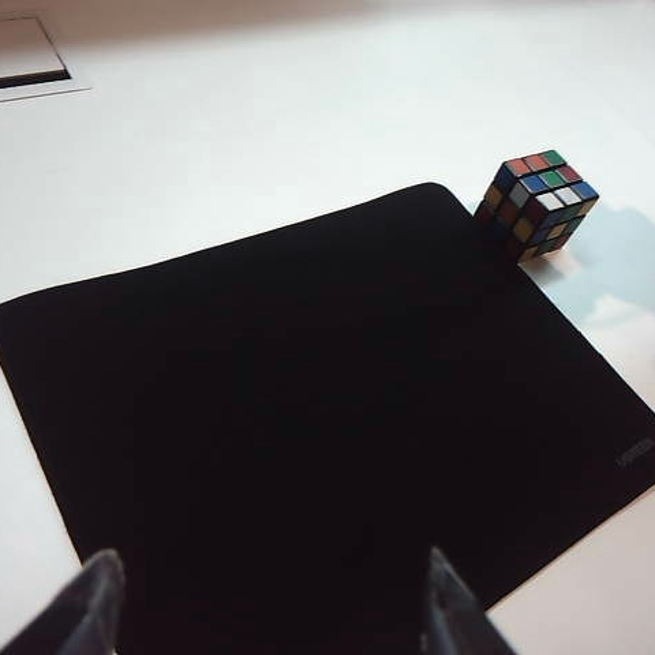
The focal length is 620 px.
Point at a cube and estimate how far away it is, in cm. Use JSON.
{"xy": [535, 201], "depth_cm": 45.9}
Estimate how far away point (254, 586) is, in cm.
31.5
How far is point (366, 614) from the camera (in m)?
0.318
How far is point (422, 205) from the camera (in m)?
0.512
